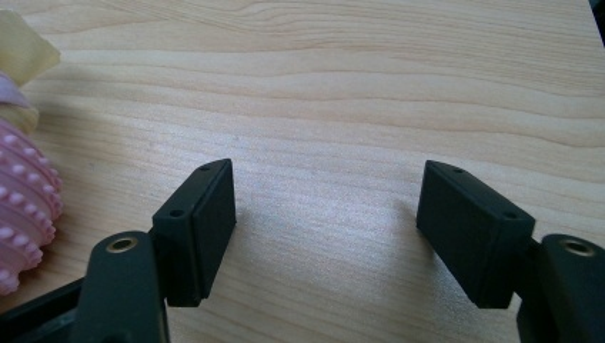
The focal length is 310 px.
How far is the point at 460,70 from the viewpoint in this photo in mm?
138

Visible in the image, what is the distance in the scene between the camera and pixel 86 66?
140 mm

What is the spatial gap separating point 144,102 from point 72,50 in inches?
2.07

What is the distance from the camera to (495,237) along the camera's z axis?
6.2cm

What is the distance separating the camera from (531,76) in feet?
0.449

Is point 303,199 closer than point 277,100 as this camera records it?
Yes

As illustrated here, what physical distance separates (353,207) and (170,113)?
3.24 inches

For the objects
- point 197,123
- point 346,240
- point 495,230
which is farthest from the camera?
point 197,123

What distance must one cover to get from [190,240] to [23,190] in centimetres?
5.2

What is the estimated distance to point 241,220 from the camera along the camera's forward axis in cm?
10.4

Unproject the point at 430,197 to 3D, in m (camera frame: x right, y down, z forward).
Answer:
(0.035, 0.007, 0.085)

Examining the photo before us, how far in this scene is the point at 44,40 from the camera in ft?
0.346

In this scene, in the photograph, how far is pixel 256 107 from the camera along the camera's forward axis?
0.128 m

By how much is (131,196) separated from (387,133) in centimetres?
9.7

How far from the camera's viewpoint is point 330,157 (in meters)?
0.116

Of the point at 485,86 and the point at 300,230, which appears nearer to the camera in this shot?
the point at 300,230

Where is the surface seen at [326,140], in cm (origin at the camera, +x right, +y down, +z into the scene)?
(0.9, -1.2, 12.0)
